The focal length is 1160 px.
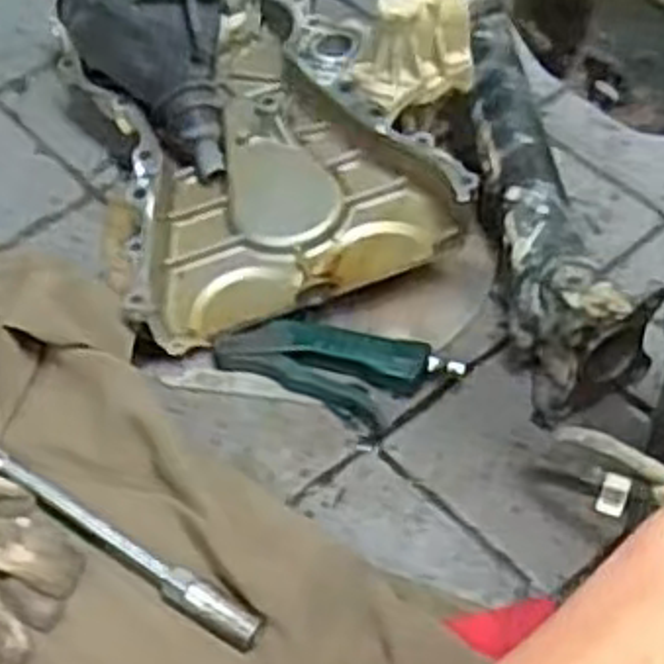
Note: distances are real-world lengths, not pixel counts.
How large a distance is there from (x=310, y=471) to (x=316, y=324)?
0.351ft

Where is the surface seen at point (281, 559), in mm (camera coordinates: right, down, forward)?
(-29, 129, 653)

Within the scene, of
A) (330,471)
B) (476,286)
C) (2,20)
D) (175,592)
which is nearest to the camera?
(175,592)

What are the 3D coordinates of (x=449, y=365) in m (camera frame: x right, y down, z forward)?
(0.075, 0.021, 0.742)

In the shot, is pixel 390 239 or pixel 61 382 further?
pixel 390 239

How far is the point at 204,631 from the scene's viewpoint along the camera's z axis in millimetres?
631

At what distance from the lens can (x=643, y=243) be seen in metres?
0.83

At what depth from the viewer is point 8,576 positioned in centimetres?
64.9

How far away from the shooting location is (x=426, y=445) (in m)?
0.73

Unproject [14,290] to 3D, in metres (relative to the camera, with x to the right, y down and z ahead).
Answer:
(-0.202, -0.026, 0.735)

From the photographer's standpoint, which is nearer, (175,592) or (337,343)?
(175,592)

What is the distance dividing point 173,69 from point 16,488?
0.30 meters

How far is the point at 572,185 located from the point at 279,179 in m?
0.23

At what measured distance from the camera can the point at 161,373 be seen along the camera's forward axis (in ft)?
2.47

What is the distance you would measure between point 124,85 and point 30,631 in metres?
0.38

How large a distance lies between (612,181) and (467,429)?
24.8cm

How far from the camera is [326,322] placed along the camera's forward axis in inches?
30.87

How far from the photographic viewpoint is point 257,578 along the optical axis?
0.65 m

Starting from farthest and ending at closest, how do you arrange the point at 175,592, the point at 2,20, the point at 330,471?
the point at 2,20 → the point at 330,471 → the point at 175,592

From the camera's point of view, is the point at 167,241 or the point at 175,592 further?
the point at 167,241

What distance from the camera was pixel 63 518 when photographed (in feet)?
2.25

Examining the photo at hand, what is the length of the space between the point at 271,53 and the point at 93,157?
0.16 m

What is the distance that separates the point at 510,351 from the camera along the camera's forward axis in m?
0.77
